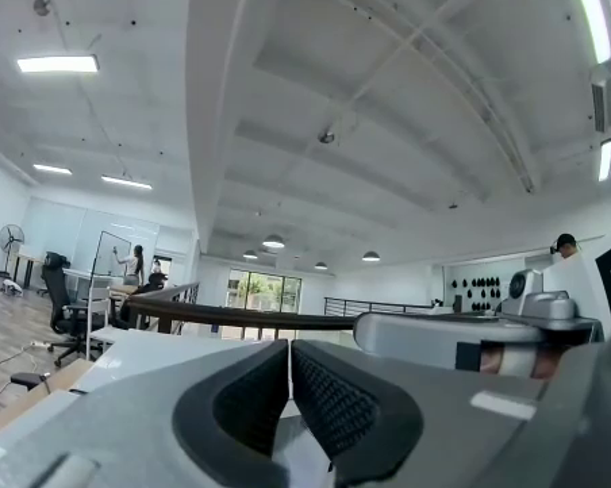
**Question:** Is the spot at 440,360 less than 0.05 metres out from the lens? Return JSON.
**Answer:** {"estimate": false}

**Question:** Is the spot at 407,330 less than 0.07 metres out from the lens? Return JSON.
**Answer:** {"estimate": false}

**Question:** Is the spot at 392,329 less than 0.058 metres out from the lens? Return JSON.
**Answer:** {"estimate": false}

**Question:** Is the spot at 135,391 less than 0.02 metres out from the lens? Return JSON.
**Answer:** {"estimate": false}

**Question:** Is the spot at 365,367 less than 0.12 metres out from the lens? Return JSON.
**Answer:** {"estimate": true}

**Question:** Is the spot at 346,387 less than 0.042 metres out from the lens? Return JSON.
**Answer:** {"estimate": false}

